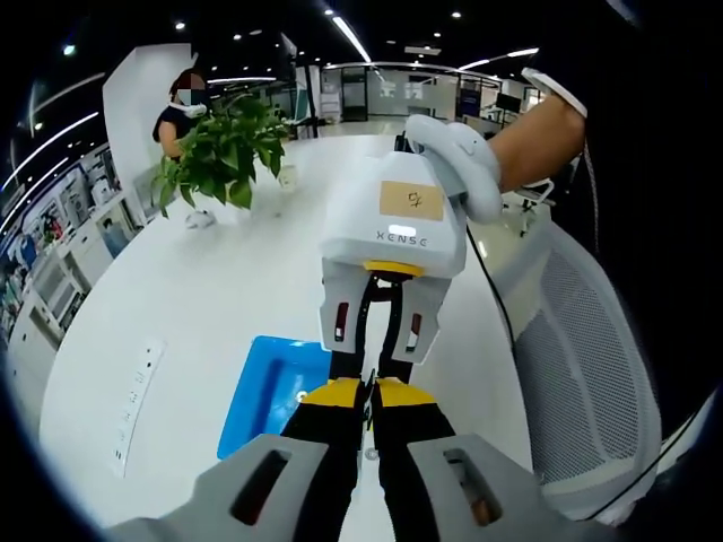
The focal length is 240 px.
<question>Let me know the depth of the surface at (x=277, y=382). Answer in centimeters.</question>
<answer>27.3 cm, roughly.</answer>
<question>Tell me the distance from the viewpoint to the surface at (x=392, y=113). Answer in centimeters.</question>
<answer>About 486.8 cm.</answer>
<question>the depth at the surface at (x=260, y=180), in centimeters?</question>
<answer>The camera is 86.2 cm from the surface at (x=260, y=180).</answer>
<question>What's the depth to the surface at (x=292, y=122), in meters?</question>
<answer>Maybe 1.383 m.</answer>
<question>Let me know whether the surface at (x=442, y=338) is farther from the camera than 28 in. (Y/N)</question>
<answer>N.</answer>
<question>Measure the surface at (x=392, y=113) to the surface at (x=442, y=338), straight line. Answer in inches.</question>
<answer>roughly 238.7 in</answer>
